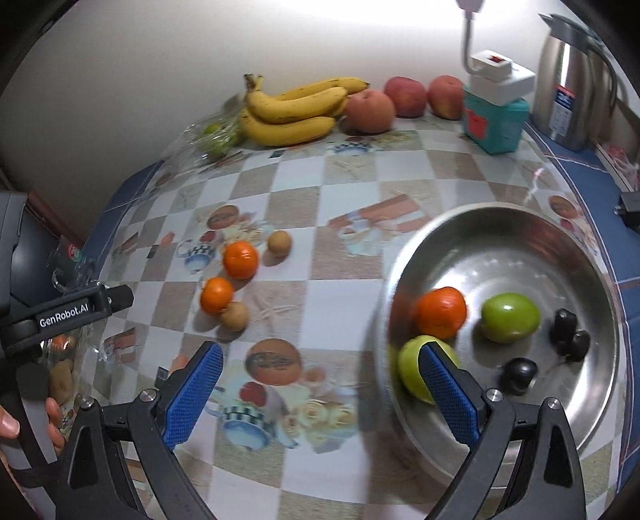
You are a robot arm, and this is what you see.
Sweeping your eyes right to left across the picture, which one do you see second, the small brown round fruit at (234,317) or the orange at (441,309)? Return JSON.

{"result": "the small brown round fruit"}

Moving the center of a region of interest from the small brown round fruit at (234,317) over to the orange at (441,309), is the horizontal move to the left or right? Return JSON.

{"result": "right"}

